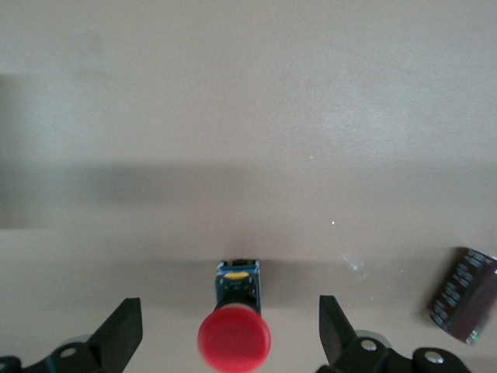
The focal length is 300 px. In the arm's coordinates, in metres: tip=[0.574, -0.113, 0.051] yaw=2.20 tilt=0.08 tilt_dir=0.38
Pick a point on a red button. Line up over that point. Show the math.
Red button: at (234, 339)
Spot straight below the gripper: (236, 274)
Offset right in the picture ≈ 0.001 m
Offset up in the picture ≈ -0.018 m
Picture right, in the arm's axes = (cos(yaw), sin(yaw)) = (cos(2.20), sin(2.20)) = (-0.589, 0.808)
Picture up, in the arm's axes = (-sin(yaw), cos(yaw)) = (-0.808, -0.589)
Move = offset right * picture right + offset up * picture up = 0.001 * (-0.589, 0.808) + (-0.018) * (-0.808, -0.589) = (0.014, 0.011) m
Target = tip + move = (0.574, -0.113) + (0.014, 0.011) = (0.588, -0.102) m
Length of the move = sqrt(0.014^2 + 0.011^2) = 0.018 m
Lined up before moving (within 0.02 m)? 0.018 < 0.02, so yes
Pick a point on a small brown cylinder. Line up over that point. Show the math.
Small brown cylinder: at (465, 297)
Spot straight below the gripper: (236, 274)
Offset right in the picture ≈ 0.162 m
Offset up in the picture ≈ -0.025 m
Picture right, in the arm's axes = (cos(yaw), sin(yaw)) = (cos(2.20), sin(2.20)) = (-0.589, 0.808)
Picture up, in the arm's axes = (-sin(yaw), cos(yaw)) = (-0.808, -0.589)
Move = offset right * picture right + offset up * picture up = 0.162 * (-0.589, 0.808) + (-0.025) * (-0.808, -0.589) = (-0.075, 0.146) m
Target = tip + move = (0.574, -0.113) + (-0.075, 0.146) = (0.499, 0.033) m
Length of the move = sqrt((-0.075)^2 + 0.146^2) = 0.164 m
Lined up before moving (within 0.02 m)? 0.164 >= 0.02, so no
